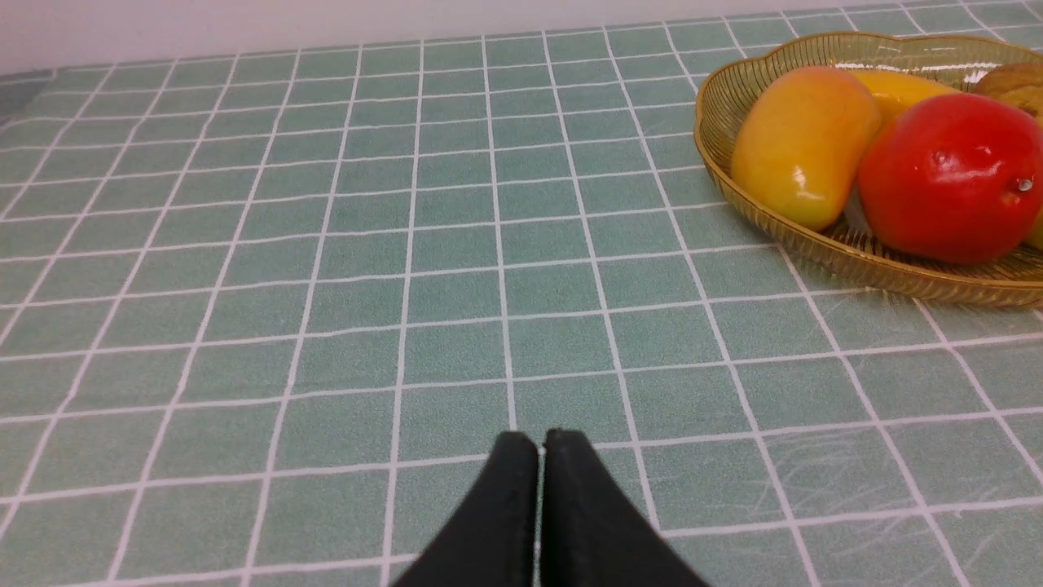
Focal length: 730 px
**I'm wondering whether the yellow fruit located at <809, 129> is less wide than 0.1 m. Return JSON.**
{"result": true}

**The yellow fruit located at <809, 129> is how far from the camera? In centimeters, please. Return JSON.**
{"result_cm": 34.6}

